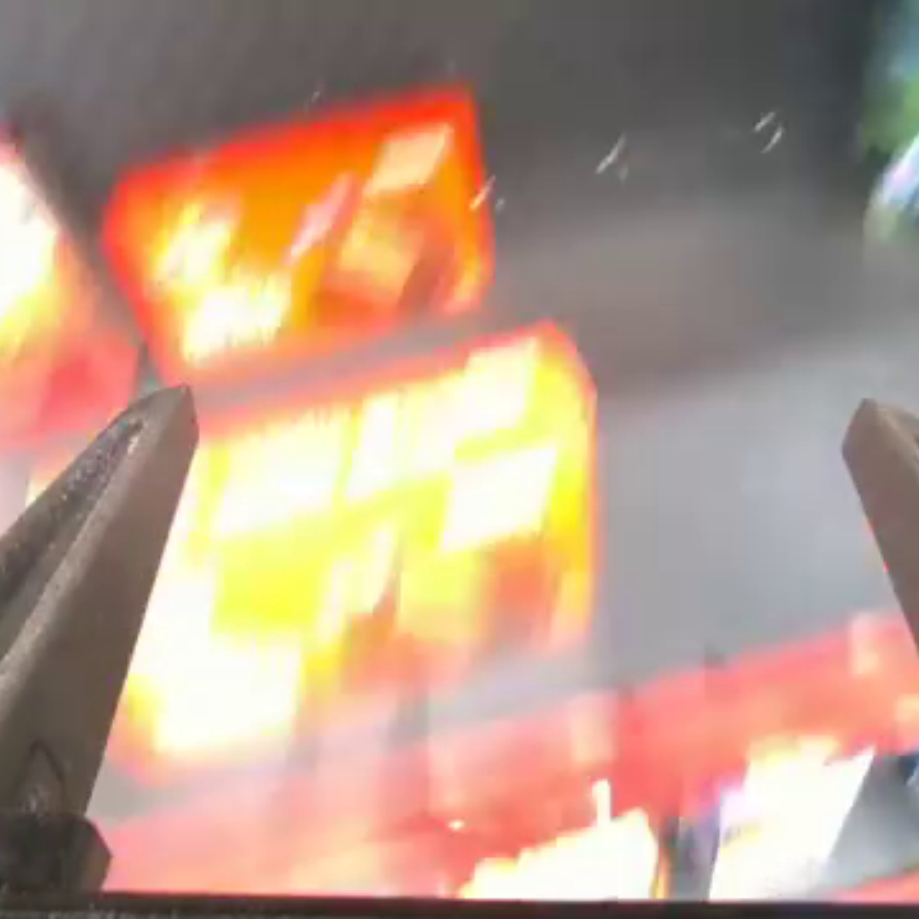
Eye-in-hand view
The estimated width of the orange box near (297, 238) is 0.108m.
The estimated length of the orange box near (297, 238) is 0.181m.
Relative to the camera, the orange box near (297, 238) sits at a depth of 0.405m.
